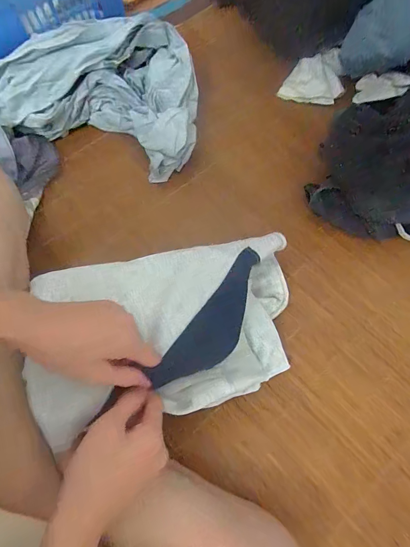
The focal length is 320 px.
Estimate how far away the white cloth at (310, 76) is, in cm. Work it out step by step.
Endpoints: (277, 90), (344, 90)
Actual size ≈ 13.2 cm
Size in the image = 344 - 277 = 67 px
Distance from the camera = focal length · actual size / size in the image = 320 · 13.2 / 67 = 63.0 cm
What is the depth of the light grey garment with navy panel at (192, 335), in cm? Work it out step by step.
Endpoints: (23, 370), (276, 326)
Actual size ≈ 32.3 cm
Size in the image = √((276 - 23)² + (370 - 326)²) = 257 px
Distance from the camera = focal length · actual size / size in the image = 320 · 32.3 / 257 = 40.2 cm
